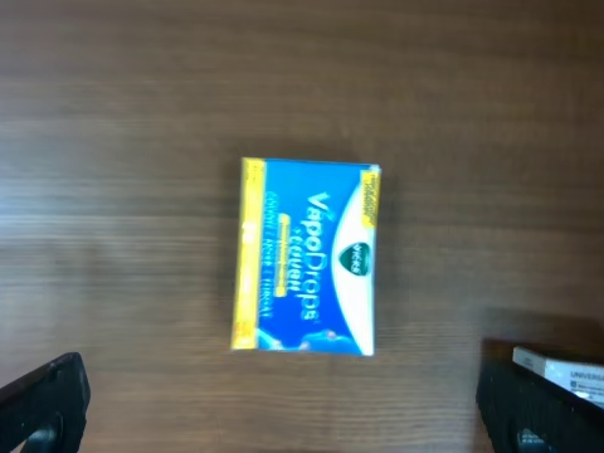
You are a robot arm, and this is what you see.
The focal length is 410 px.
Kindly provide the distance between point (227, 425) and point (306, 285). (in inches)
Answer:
4.2in
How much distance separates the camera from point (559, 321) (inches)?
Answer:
10.9in
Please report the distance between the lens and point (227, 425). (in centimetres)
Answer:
25.8cm
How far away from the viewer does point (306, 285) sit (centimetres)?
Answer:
23.8cm
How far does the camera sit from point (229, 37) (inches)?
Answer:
11.0in
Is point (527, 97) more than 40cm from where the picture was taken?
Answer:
No
